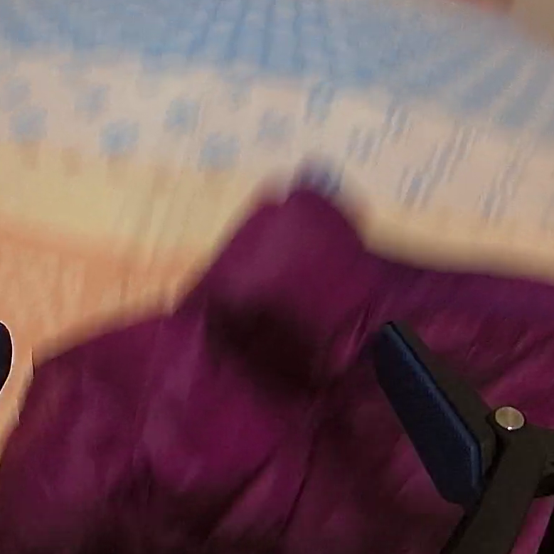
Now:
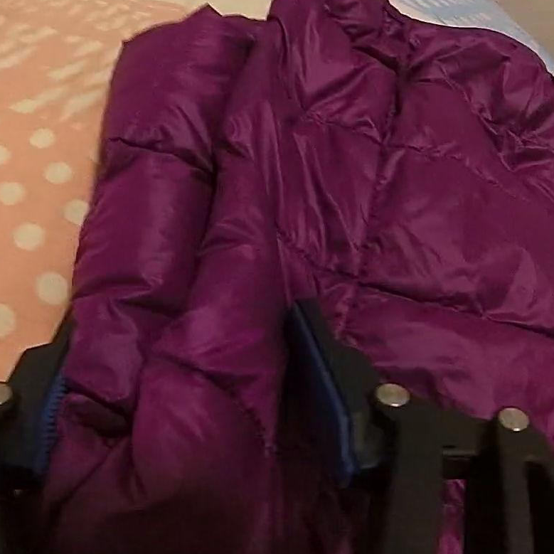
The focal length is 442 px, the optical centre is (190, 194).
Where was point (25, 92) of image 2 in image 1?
out of view
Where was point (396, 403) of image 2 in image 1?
on the gripper
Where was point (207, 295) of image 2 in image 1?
out of view
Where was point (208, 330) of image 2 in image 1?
out of view
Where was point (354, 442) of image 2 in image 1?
on the gripper
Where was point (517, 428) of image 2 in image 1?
on the gripper
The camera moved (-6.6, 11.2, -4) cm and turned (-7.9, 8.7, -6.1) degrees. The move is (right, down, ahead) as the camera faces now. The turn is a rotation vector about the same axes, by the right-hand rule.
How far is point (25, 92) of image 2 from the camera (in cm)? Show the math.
In image 1: out of view, so can't triangulate
Depth ~ 17.6 cm
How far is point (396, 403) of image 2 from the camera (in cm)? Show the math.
In image 1: it moves with the camera, so can't triangulate
Depth ~ 6.8 cm
